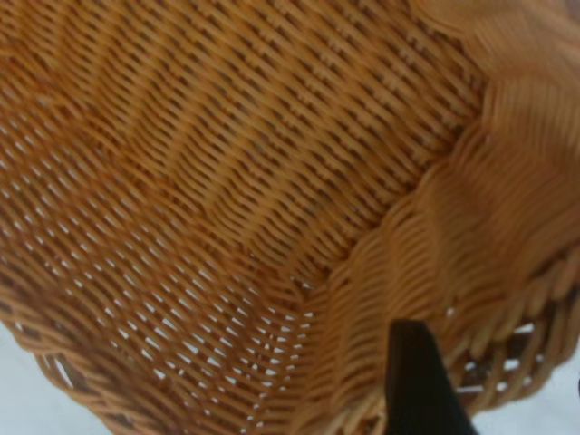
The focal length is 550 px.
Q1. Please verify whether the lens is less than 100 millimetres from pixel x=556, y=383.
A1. Nope

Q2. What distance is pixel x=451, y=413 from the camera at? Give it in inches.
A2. 3.4 inches

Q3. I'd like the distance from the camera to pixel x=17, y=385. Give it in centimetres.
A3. 36.4 centimetres

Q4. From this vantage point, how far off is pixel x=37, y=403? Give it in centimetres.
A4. 36.5 centimetres

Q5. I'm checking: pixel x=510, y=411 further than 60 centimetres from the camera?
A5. Nope

